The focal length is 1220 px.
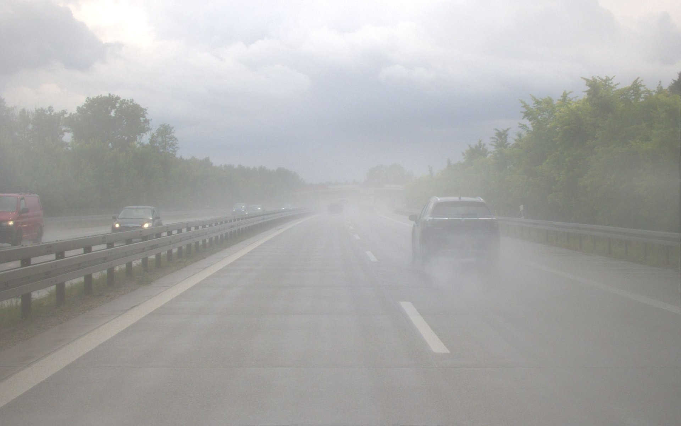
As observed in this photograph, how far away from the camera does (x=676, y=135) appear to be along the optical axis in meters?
38.3

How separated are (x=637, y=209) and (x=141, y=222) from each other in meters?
20.5

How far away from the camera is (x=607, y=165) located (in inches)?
1787

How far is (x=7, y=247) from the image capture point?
4270 cm

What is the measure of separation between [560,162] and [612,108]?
285 inches

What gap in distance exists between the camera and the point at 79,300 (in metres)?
17.8

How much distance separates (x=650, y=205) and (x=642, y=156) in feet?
6.56

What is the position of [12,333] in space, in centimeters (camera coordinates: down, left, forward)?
(142, 373, 1390)

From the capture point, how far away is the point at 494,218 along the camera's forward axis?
24.9 metres

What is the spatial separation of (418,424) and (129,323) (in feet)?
23.0

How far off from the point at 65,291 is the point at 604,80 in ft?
98.9

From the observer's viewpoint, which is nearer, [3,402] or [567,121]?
[3,402]

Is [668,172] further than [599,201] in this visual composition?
No

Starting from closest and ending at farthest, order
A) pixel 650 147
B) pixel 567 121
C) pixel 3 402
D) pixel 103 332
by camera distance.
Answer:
pixel 3 402
pixel 103 332
pixel 650 147
pixel 567 121

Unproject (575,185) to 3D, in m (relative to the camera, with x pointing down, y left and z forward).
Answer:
(-0.97, -10.12, 51.75)

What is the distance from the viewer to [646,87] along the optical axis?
45.4m

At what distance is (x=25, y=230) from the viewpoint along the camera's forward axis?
4333cm

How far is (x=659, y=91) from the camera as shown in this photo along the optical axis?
44967 mm

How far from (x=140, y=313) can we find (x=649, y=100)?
33.8 m

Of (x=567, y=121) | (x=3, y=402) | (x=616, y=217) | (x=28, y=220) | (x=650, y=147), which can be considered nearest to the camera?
(x=3, y=402)

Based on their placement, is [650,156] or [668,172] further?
[650,156]

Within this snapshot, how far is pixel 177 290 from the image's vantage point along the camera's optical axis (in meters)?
19.5

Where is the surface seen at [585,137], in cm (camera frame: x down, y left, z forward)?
(-306, -1078, 5292)
